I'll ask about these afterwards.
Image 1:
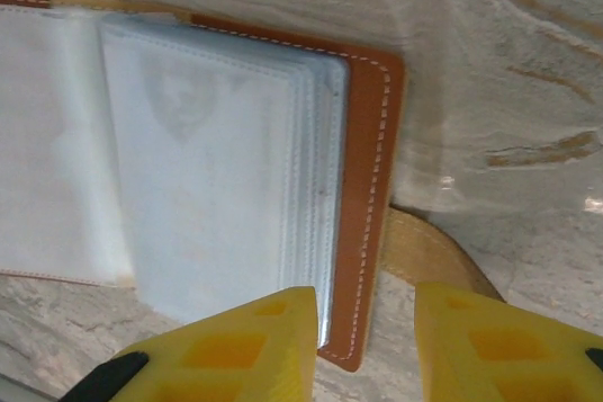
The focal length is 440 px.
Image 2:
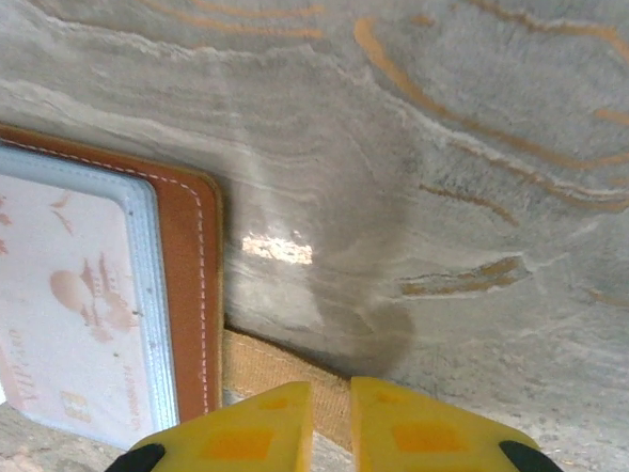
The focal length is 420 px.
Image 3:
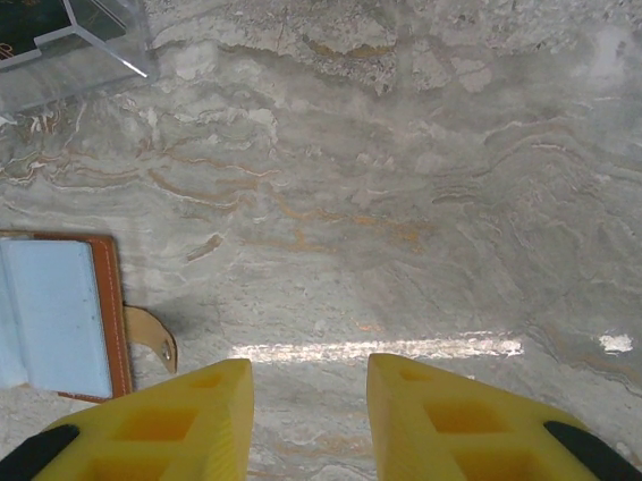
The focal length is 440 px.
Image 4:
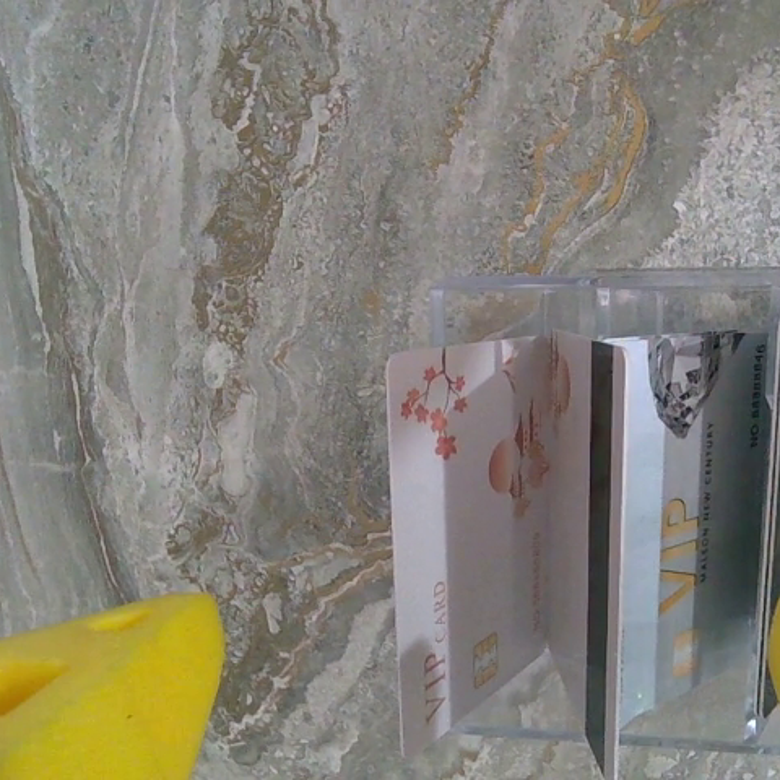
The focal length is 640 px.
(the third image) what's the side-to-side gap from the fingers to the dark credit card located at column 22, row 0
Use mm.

Left by 123mm

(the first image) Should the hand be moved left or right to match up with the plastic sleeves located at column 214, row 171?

Left

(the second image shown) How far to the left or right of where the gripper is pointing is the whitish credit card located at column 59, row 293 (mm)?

Left by 68mm

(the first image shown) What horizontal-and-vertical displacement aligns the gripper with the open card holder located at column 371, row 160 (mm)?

Right by 2mm; up by 21mm

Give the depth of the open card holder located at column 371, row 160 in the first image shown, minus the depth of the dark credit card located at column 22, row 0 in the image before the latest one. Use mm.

-82mm

